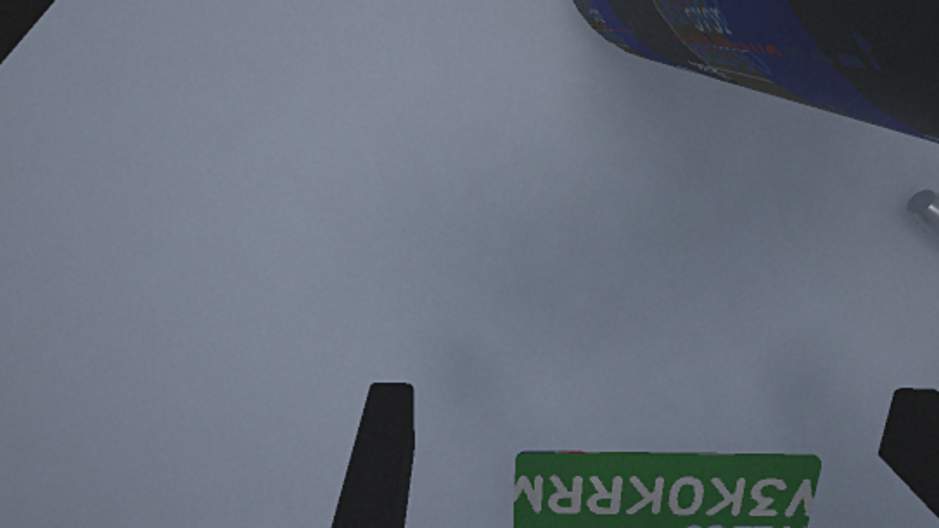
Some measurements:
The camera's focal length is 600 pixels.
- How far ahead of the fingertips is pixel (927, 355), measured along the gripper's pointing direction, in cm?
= 5.2
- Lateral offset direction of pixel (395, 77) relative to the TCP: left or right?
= left
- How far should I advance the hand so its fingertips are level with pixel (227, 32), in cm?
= 5.4
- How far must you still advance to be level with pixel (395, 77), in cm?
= 5.3
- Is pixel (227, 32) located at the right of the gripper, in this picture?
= Nope.
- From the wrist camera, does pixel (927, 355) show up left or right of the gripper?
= right
